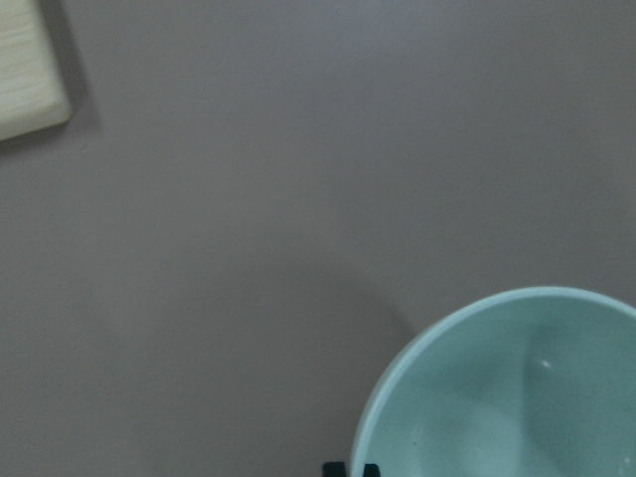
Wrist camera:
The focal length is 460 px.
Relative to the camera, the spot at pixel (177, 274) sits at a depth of 8.6 inches.
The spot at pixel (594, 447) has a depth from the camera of 7.4 inches.
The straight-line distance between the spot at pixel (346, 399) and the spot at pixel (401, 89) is 6.3 inches.
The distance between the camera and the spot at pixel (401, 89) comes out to 9.7 inches.
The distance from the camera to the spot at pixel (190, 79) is 9.2 inches.
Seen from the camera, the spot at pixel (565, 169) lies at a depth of 9.8 inches.
